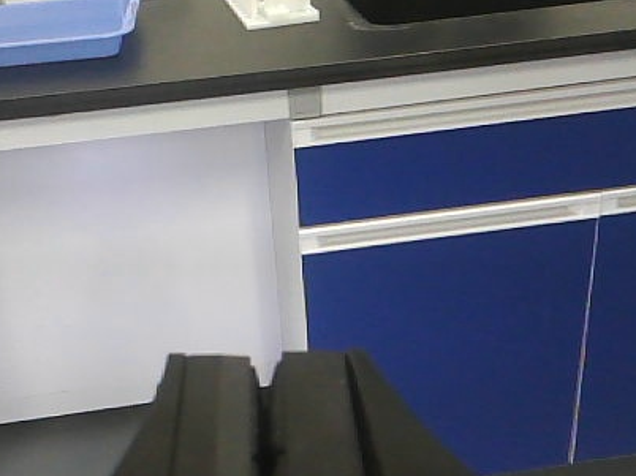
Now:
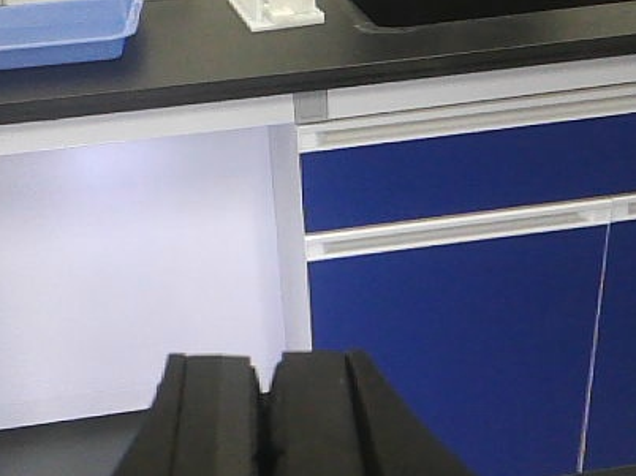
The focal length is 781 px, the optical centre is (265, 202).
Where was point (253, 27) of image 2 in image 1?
[249, 25]
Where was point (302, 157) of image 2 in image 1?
[297, 152]
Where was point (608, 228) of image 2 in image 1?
[597, 222]
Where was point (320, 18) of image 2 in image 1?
[314, 15]
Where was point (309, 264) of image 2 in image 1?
[303, 258]
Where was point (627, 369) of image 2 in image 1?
[617, 361]
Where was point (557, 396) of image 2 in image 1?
[549, 387]
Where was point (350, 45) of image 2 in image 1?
[344, 42]
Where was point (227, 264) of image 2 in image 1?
[223, 260]
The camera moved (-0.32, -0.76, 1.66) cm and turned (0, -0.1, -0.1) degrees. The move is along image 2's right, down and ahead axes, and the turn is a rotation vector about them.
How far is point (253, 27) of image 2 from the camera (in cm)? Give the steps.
Same point in image 1: (249, 25)
Lens distortion: small
Without the rotation = (249, 25) rotated by (0, 0.1, 0.1) degrees = (251, 25)
Disparity in x = 251 - 253 = -2 px, too small to triangulate
Estimated depth ≈ 102.8 cm
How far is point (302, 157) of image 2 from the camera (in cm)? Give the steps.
Same point in image 1: (297, 152)
Lens distortion: small
Without the rotation = (297, 152) rotated by (0, 0.1, 0.1) degrees = (298, 152)
Disparity in y = 152 - 157 = -5 px, too small to triangulate
Estimated depth ≈ 91.6 cm
